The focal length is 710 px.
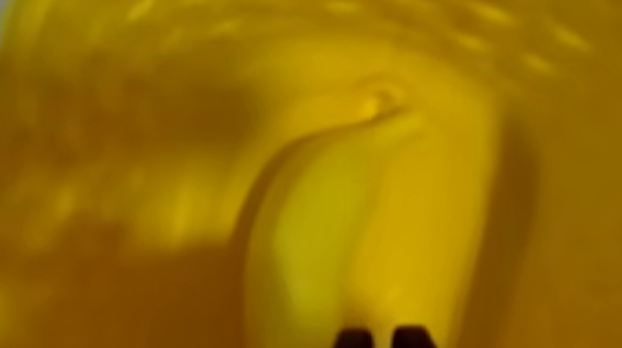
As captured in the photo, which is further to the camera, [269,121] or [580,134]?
[269,121]

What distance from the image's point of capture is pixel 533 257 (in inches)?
9.08

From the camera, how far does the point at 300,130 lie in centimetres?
25.5

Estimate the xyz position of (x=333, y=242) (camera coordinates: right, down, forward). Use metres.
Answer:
(0.008, 0.024, 0.246)

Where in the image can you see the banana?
(313,244)

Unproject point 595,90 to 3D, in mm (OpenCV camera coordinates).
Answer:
(88, -27, 208)

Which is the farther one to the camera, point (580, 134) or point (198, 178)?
point (198, 178)

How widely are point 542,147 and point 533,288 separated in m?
0.05

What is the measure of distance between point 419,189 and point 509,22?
0.225 feet

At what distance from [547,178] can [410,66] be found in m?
0.06

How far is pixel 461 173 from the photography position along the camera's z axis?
0.25 meters

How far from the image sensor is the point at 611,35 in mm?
195

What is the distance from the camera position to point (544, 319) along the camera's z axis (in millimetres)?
220

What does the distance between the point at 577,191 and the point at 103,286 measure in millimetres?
165

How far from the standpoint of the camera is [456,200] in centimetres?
25.0

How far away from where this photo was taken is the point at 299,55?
0.25 metres

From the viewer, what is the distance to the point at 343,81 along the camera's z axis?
25.5cm
